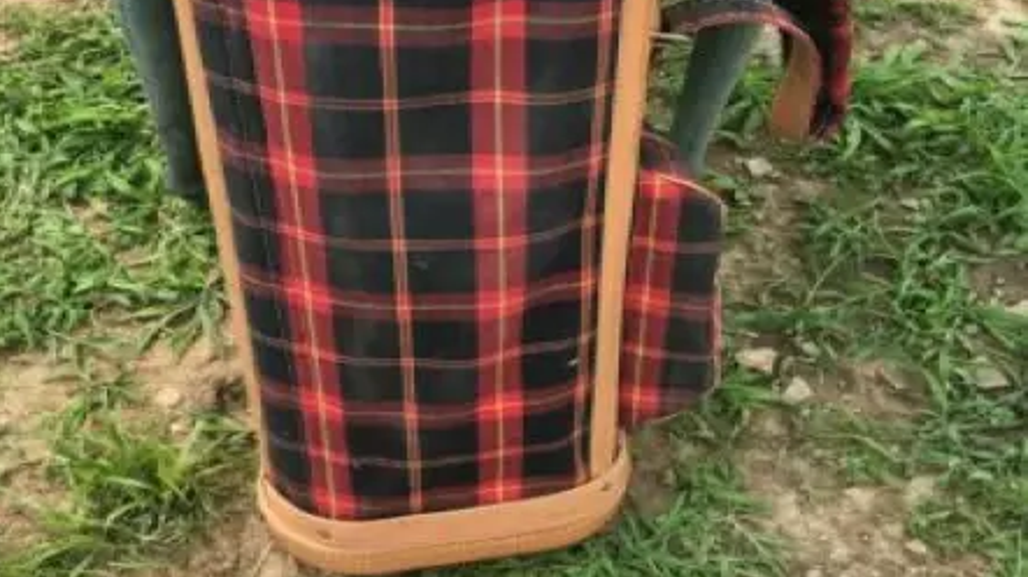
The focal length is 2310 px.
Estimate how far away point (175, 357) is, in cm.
231.8
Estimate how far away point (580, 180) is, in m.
1.78
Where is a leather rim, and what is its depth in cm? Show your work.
Pixel: (445, 526)
Edges: (282, 545), (617, 508)
Apparent size = √((617 − 282)² + (545 − 508)²) = 337 px
Real size ≈ 29.5 cm
Distance = focal length × real size ÷ apparent size = 2310 × 29.5 ÷ 337 = 202.2 cm
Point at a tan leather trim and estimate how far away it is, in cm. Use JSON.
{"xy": [631, 89], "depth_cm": 174.2}
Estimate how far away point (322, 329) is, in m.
1.86
